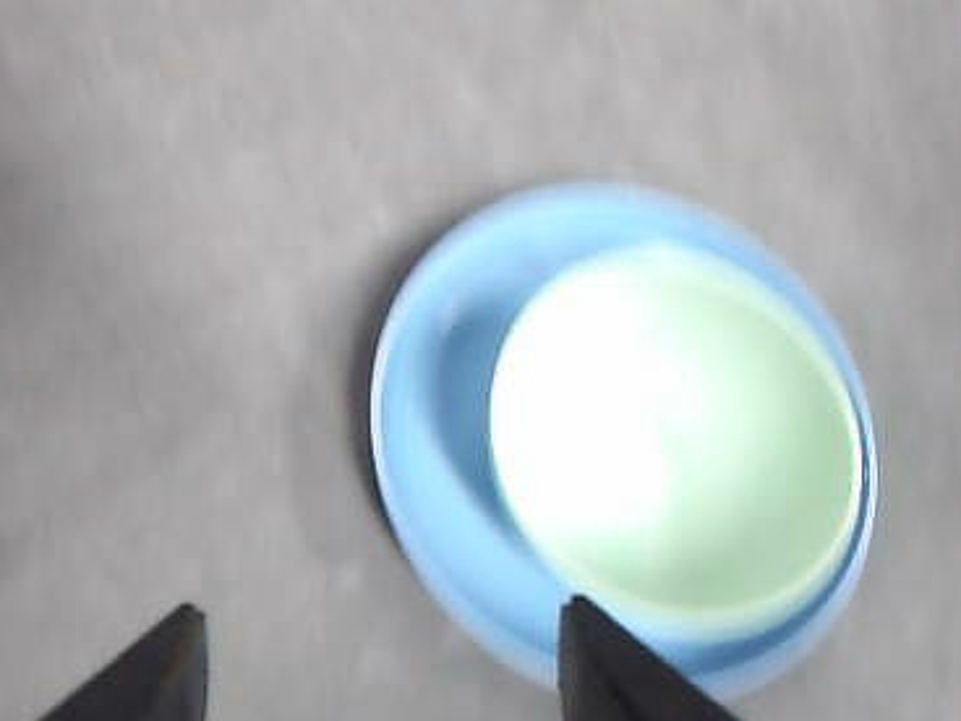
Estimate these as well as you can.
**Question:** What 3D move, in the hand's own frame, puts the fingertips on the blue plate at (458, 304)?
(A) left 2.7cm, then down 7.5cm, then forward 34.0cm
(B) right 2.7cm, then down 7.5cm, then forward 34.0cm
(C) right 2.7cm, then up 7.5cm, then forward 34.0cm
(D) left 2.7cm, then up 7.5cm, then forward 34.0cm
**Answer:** B

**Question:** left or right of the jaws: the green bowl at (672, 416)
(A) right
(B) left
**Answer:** A

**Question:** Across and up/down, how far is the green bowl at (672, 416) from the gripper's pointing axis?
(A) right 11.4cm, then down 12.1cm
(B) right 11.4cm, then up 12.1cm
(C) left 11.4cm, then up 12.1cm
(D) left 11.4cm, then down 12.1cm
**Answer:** A

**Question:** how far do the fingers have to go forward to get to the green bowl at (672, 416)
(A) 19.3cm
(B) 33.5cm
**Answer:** B

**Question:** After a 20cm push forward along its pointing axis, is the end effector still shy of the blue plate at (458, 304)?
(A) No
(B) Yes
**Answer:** B

